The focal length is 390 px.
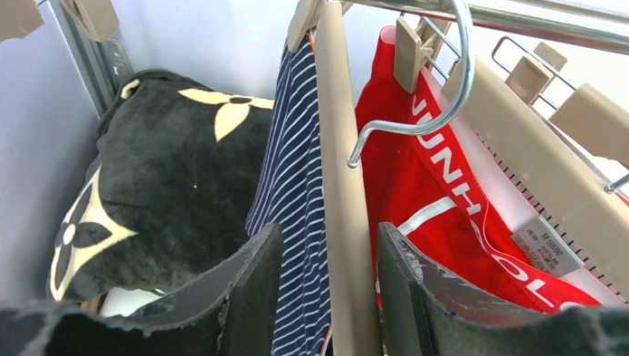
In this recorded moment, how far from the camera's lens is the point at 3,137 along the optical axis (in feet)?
1.333

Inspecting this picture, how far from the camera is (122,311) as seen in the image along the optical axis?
1.818 feet

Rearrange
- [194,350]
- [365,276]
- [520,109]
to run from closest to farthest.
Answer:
[194,350]
[365,276]
[520,109]

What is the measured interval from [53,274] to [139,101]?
237 mm

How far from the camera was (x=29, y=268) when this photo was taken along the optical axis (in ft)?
1.583

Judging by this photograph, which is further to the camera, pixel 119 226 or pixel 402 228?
pixel 119 226

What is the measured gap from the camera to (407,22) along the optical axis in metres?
0.212

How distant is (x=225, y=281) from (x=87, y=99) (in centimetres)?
54.7

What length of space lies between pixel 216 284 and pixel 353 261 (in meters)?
0.048

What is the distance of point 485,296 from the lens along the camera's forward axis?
0.079m

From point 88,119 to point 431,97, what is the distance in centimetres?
49.9

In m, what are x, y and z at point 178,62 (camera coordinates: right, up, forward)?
(-0.194, 0.166, 0.569)

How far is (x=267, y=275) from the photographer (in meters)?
0.112

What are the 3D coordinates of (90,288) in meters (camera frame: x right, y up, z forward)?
(-0.258, -0.127, 0.459)

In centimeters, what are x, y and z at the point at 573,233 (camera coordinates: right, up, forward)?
(12.2, -2.6, 17.7)

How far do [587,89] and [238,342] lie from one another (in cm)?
21.7

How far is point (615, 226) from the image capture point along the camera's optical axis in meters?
0.160

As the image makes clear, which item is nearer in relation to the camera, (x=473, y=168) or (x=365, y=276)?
(x=365, y=276)

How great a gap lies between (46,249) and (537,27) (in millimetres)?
587

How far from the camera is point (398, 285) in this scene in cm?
9.2

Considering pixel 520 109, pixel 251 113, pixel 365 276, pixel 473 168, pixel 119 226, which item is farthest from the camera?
pixel 251 113

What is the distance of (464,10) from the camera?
94 millimetres

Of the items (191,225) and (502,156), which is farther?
(191,225)
